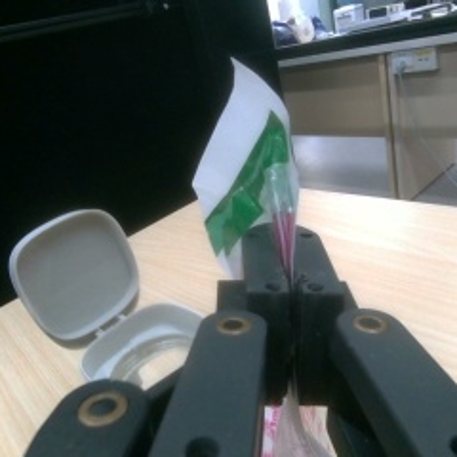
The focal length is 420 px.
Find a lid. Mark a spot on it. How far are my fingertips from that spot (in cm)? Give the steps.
Where the fingertips would meet: pixel (270, 252), depth ≈ 11.2 cm
Lid: pixel (71, 261), depth ≈ 26.2 cm
Forward = object depth − fingertip depth = 26.2 − 11.2 = 15.0 cm
Right of the fingertips ≈ -11.4 cm
Down from the fingertips ≈ 1.5 cm
Distance = √(forward² + right² + down²) = √(15.0² + (-11.4)² + 1.5²) = 18.9 cm
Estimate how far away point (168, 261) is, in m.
0.56
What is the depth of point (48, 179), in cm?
95.6
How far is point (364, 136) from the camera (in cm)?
183.2
